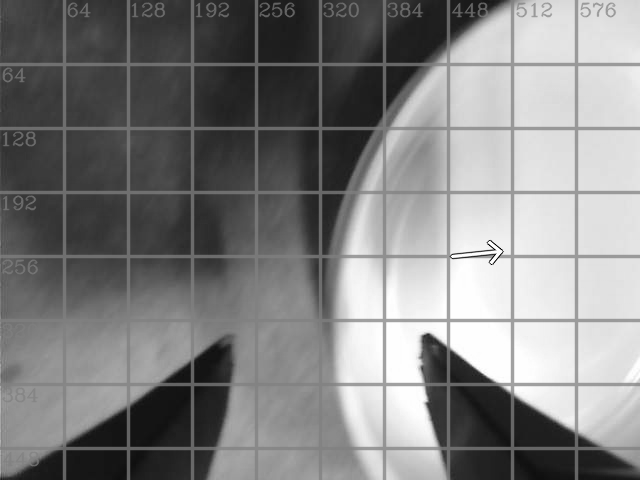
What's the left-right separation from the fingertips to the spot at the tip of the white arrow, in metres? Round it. About 0.06 m right.
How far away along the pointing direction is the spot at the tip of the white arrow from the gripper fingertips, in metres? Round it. 0.05 m more.
